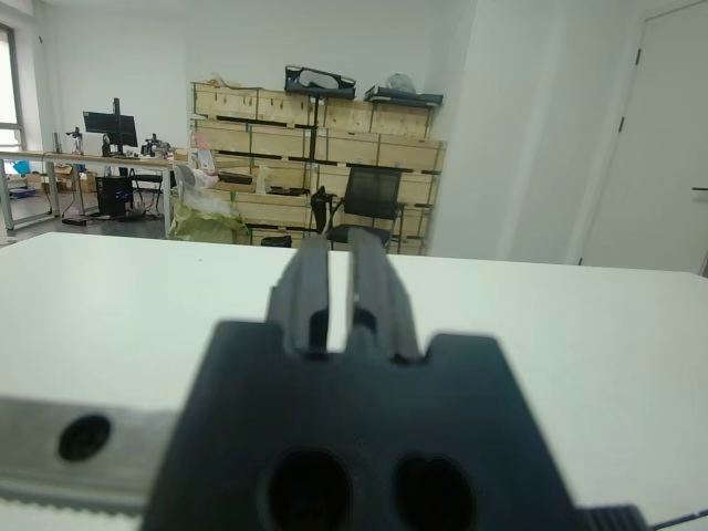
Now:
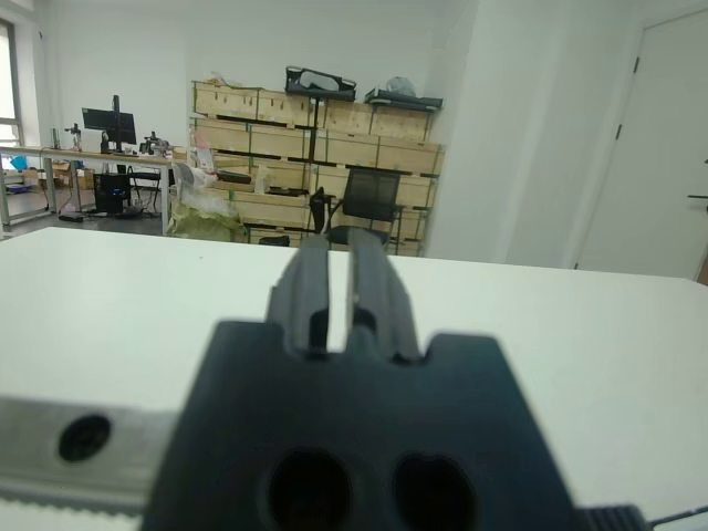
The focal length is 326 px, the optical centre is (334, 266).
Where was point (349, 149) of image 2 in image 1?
[349, 148]
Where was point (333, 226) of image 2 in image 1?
[335, 225]
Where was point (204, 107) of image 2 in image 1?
[204, 108]
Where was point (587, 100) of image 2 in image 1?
[589, 93]
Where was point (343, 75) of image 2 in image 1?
[342, 73]
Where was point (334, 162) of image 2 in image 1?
[335, 160]
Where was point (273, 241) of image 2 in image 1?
[275, 241]
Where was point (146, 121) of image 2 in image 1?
[146, 123]
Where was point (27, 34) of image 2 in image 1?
[27, 39]
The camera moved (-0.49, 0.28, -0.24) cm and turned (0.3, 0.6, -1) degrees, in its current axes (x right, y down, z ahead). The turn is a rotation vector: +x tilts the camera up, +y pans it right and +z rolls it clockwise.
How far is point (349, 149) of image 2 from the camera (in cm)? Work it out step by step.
Same point in image 1: (349, 148)
Lens distortion: small
With the camera's turn undone = (349, 148) rotated by (-0.3, -0.6, 1) degrees = (348, 150)
Parallax in x = 348 − 349 = -1 px, too small to triangulate
Depth ≈ 266.4 cm
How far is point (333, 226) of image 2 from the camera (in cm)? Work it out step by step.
Same point in image 1: (335, 225)
Lens distortion: small
With the camera's turn undone = (335, 225) rotated by (-0.3, -0.6, 1) degrees = (332, 227)
Parallax in x = 332 − 333 = -1 px, too small to triangulate
Depth ≈ 264.3 cm
